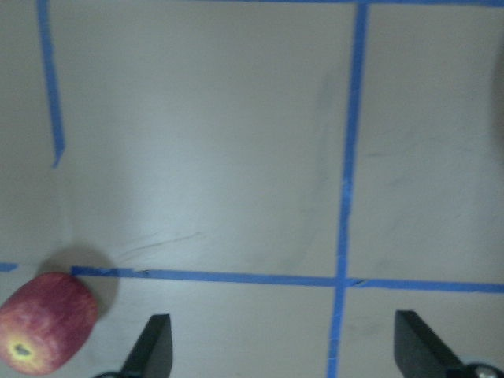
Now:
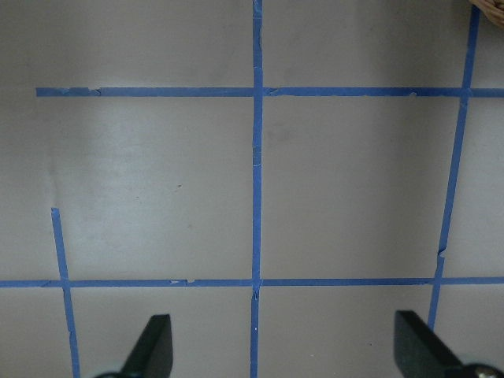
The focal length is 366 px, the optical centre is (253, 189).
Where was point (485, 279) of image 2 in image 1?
out of view
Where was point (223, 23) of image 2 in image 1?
[302, 206]
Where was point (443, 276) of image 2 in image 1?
out of view
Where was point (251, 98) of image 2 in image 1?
[331, 290]
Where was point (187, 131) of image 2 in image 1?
[250, 320]
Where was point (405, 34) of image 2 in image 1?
out of view
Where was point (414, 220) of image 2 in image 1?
out of view
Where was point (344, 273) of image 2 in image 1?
out of view
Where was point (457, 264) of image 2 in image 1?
out of view
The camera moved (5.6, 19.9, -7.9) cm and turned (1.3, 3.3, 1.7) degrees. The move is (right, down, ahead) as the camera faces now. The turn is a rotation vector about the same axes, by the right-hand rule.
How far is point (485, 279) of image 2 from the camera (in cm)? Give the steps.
Same point in image 1: out of view, so can't triangulate
Depth ≈ 47.6 cm
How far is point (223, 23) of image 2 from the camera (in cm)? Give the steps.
Same point in image 1: (302, 206)
Lens distortion: small
Without the rotation = (302, 206) rotated by (-1.3, -3.3, -1.7) degrees = (281, 213)
Disparity in y = 213 − 23 = 190 px
Pixels from centre = 213 − 189 = 24 px
Depth = (focal length × move down − pixels from centre × move ahead) / disparity = (366 × 19.9 − 24 × (-7.9)) / 190 = (7283.4 − (-189.6)) / 190 = 7473 / 190 = 39.3 cm
